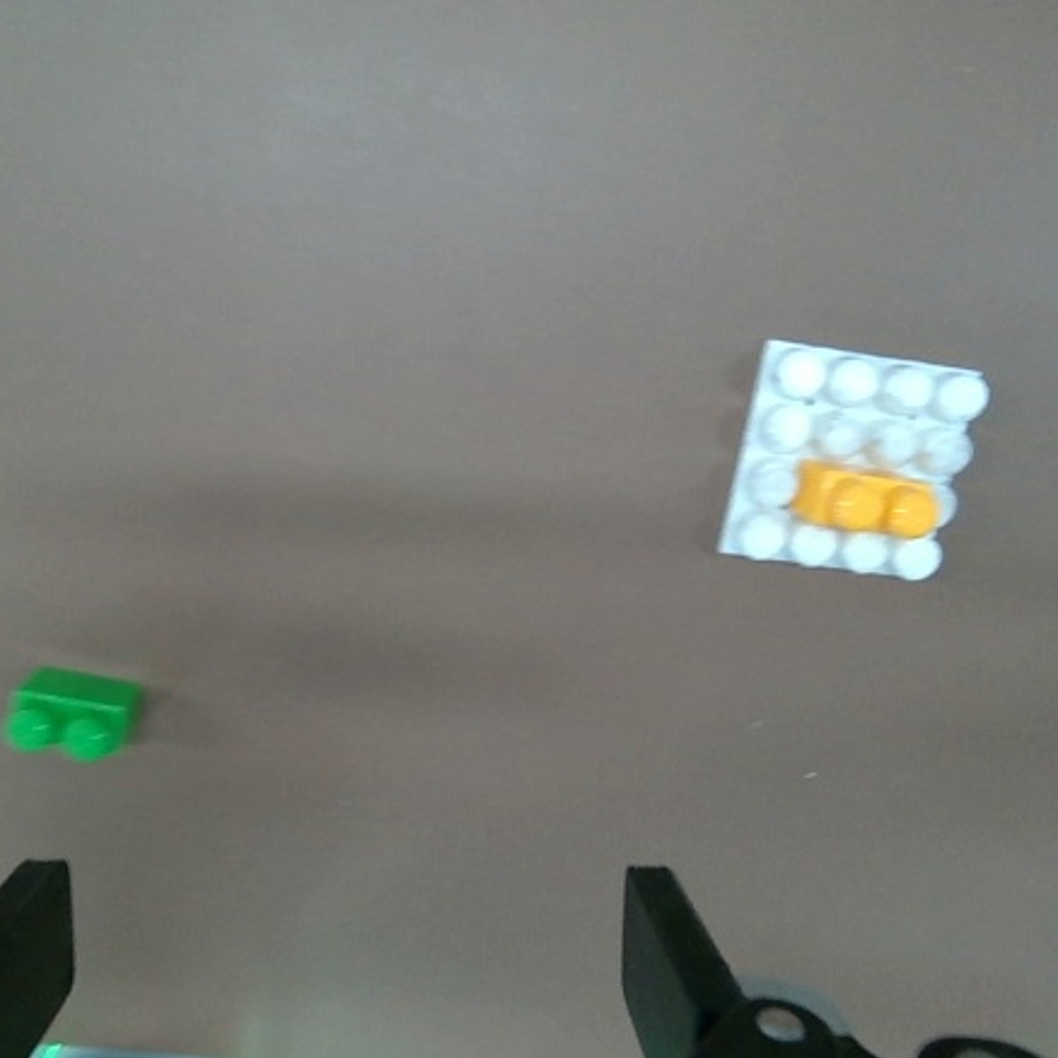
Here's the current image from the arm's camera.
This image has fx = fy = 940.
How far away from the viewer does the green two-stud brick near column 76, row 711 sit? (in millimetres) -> About 540mm.
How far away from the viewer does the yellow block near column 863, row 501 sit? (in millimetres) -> About 533mm.
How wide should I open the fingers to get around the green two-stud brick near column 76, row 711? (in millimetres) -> About 72mm.
